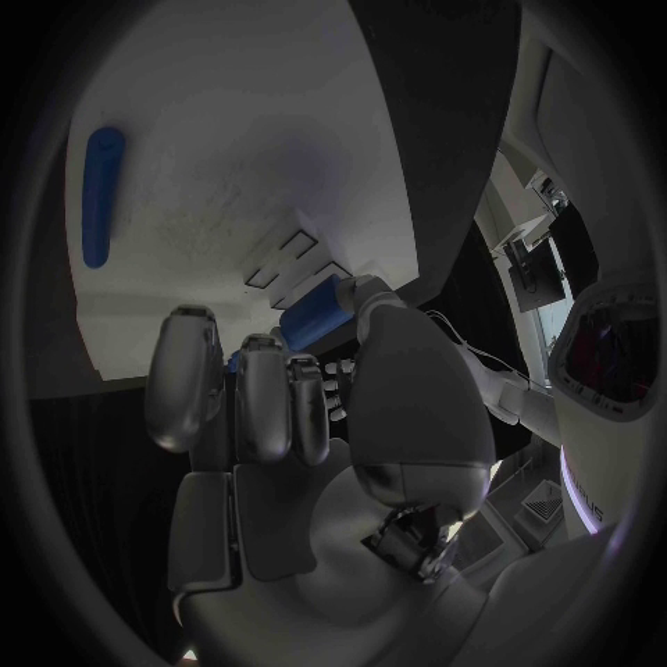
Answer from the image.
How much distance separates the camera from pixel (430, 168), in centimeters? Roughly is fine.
~10 cm
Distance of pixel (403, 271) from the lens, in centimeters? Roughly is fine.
~26 cm
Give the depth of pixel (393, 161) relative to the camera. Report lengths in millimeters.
~91 mm
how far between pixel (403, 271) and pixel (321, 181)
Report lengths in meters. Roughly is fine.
~0.21 m
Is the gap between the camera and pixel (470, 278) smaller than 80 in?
yes
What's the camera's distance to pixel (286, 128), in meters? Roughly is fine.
~0.06 m
